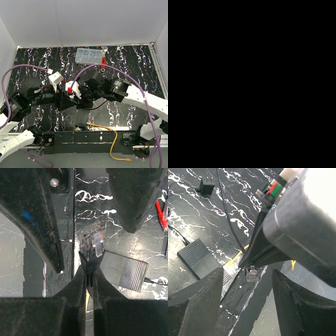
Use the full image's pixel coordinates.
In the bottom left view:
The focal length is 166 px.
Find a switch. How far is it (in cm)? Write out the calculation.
Position in the image: (124, 274)
Edge pixels: (118, 285), (126, 257)
Apparent size = √((126 - 118)² + (285 - 257)²) = 29 px
Physical size ≈ 6.4 cm
Depth = focal length × physical size / apparent size = 166 × 6.4 / 29 = 36.6 cm
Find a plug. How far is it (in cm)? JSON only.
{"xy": [91, 242], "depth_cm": 8.3}
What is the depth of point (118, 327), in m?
0.030
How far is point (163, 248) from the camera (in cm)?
37.4
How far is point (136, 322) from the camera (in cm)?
3.1
